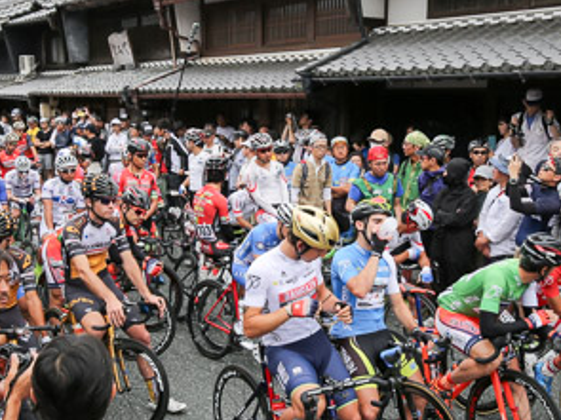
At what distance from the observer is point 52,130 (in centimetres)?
1951

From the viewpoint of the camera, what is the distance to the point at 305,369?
4.83 meters

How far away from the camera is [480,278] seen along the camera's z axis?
5.51 m

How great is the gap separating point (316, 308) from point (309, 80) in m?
7.94

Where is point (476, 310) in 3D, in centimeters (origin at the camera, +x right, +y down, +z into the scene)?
(164, 85, 558)

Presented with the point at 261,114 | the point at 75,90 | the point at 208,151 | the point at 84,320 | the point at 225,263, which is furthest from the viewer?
the point at 75,90

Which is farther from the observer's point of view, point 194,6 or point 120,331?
point 194,6

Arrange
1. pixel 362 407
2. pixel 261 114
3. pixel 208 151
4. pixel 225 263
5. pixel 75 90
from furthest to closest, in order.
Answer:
1. pixel 75 90
2. pixel 261 114
3. pixel 208 151
4. pixel 225 263
5. pixel 362 407

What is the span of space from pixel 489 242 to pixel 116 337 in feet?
15.2

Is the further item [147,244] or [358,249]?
[147,244]

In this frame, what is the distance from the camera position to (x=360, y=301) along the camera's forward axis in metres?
5.59

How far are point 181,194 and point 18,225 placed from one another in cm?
409

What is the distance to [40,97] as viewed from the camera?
24.4 metres

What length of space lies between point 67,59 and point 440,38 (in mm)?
17290

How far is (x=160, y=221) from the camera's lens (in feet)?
38.9

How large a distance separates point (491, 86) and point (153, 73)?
11.1 m

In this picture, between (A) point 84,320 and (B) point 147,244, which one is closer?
(A) point 84,320

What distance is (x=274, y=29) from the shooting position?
1584 centimetres

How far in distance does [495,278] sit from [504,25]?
7.14 metres

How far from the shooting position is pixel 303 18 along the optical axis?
15.0 m

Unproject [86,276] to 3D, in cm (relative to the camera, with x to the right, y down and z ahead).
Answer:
(-177, 61, 607)

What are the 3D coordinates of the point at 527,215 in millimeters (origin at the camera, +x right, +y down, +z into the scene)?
(2956, 74, 7995)

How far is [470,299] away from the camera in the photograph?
5.60 m
